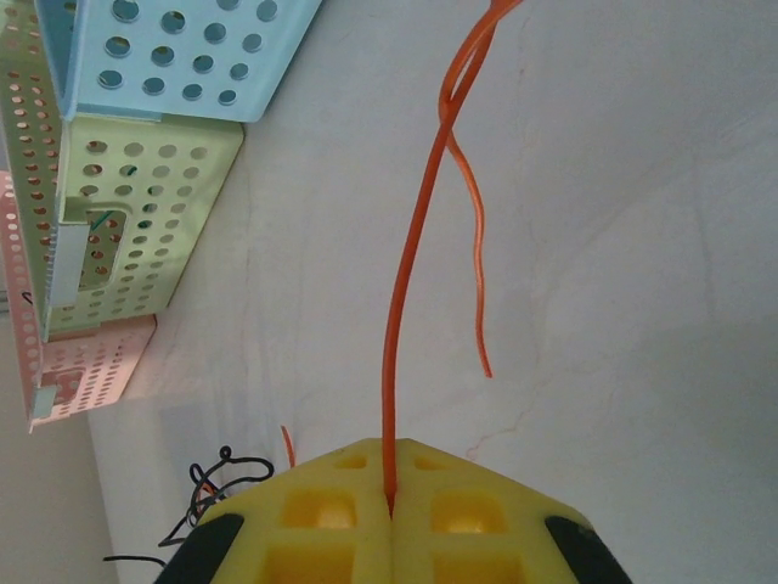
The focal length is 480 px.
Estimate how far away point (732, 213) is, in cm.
9.7
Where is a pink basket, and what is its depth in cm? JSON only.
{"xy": [71, 374], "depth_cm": 39.5}
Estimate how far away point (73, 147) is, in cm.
19.8
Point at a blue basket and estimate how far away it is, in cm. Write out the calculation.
Pixel: (147, 60)
Endpoints: (50, 60), (289, 60)
Size in the image = 289 − 50 = 239 px
Actual size ≈ 9.4 cm
Depth = focal length × actual size ÷ size in the image = 480 × 9.4 ÷ 239 = 18.9 cm
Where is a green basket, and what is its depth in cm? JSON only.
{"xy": [141, 183], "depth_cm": 23.8}
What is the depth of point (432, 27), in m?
0.151
